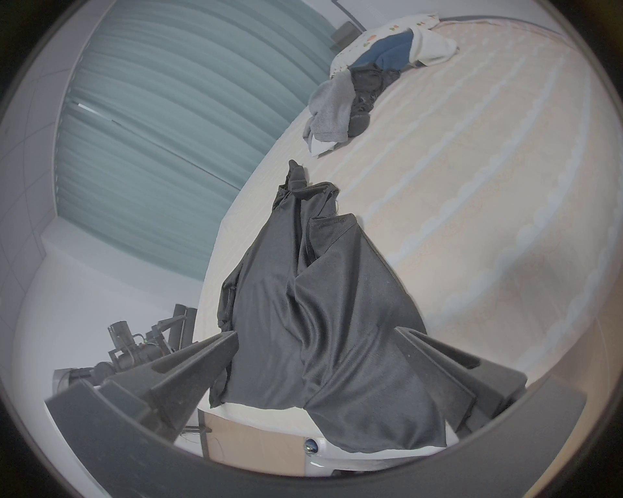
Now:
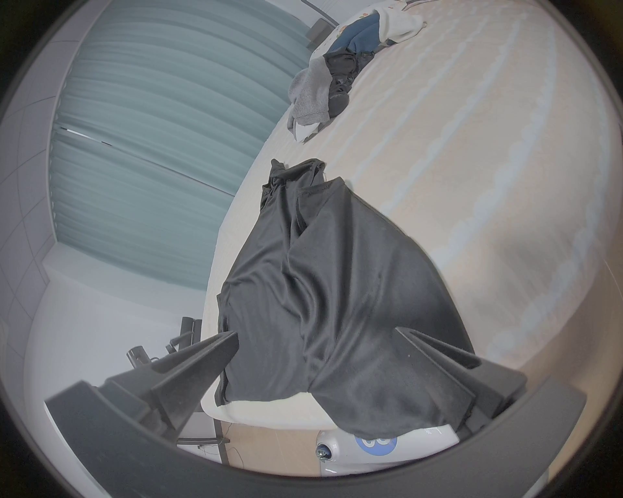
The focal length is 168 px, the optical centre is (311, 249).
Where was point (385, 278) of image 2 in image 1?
[382, 328]
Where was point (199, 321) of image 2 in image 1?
[192, 310]
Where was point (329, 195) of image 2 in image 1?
[340, 233]
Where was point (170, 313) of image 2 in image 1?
[163, 299]
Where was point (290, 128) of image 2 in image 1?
[305, 138]
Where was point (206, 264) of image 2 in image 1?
[205, 254]
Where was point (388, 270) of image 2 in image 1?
[386, 321]
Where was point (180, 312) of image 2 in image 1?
[174, 298]
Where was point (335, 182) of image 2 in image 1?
[347, 219]
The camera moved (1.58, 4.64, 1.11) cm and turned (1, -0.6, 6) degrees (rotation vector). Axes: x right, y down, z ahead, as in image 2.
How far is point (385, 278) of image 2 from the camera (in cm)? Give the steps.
Match in image 1: (382, 328)
Lens distortion: too large to triangulate
Estimated depth ~ 13.2 cm
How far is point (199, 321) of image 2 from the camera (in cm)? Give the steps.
Match in image 1: (192, 310)
Lens distortion: too large to triangulate
Estimated depth ~ 196.5 cm
